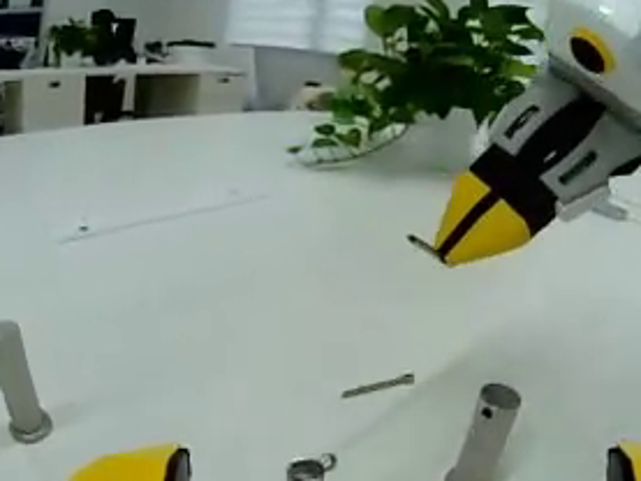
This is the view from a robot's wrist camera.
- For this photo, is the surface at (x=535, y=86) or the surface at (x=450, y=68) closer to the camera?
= surface at (x=535, y=86)
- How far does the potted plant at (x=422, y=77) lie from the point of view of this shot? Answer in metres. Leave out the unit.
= 0.816
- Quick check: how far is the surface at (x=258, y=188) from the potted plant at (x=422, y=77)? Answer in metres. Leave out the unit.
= 0.367
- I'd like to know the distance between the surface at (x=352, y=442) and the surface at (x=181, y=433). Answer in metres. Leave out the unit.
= 0.095
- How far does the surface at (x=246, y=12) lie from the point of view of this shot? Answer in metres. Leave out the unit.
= 3.707
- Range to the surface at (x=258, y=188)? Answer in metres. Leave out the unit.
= 0.678
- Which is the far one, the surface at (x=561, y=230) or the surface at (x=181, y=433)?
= surface at (x=561, y=230)
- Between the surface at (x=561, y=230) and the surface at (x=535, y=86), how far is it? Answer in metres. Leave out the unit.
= 0.470
